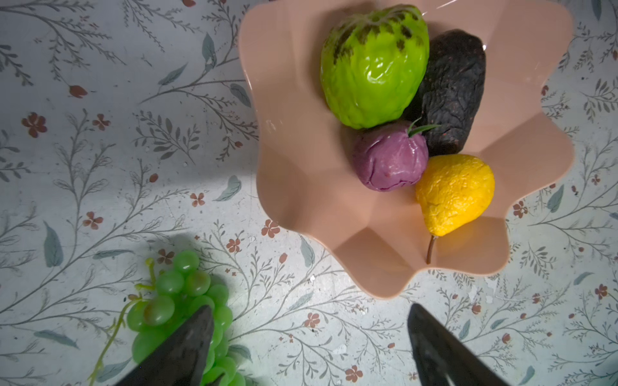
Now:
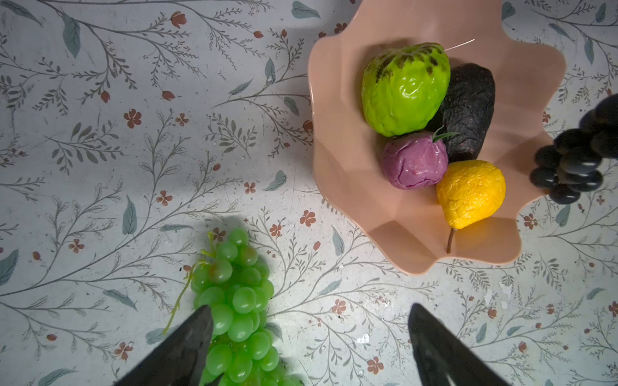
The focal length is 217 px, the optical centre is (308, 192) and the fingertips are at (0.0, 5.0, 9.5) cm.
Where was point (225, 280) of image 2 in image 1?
[164, 320]
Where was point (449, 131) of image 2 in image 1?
[429, 120]
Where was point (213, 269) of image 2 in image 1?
[150, 309]
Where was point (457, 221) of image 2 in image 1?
[438, 228]
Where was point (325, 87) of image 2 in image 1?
[270, 71]
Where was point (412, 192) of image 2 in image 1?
[388, 193]
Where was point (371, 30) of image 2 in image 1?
out of view
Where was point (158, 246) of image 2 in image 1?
[94, 276]
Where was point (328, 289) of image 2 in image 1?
[299, 303]
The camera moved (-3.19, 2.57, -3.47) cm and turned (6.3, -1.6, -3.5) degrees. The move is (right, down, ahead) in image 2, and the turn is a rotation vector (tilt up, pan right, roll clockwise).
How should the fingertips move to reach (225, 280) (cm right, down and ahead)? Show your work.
In image 1: (164, 320)
Lens distortion: small
With the camera's turn undone = (164, 320) rotated by (-6.3, 1.6, 3.5) degrees = (154, 342)
Parallax in x = 154 − 225 = -71 px
Pixels from centre = 154 − 308 = -154 px
Depth = (focal length × move right − pixels from centre × move ahead) / parallax = (217 × (-3.19) − (-154) × (-3.47)) / (-71) = (-692.23 − 534.38) / (-71) = -1226.61 / (-71) = 17.3 cm
Right of the camera ≈ -6.7 cm
Down from the camera ≈ 6.5 cm
Offset = (right, down, depth) − fingertips = (-6.7, 6.5, 17.3) − (0.0, 5.0, 9.5) = (-6.7, 1.5, 7.8) cm
Would the fingertips close on that exact spot? no
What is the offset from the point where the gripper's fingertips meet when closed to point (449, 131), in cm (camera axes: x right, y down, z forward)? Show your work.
In image 1: (429, 120)
Lens distortion: small
With the camera's turn undone = (429, 120) rotated by (-6.3, 1.6, 3.5) degrees = (437, 152)
Parallax in y = 152 − 131 = 21 px
Pixels from centre = 152 − 192 = -40 px
Depth = (focal length × move down − pixels from centre × move ahead) / parallax = (217 × 2.57 − (-40) × (-3.47)) / 21 = (557.69 − 138.8) / 21 = 418.89 / 21 = 19.9 cm
Right of the camera ≈ 12.9 cm
Down from the camera ≈ -5.3 cm
Offset = (right, down, depth) − fingertips = (12.9, -5.3, 19.9) − (0.0, 5.0, 9.5) = (12.9, -10.3, 10.4) cm
Would the fingertips close on that exact spot? no
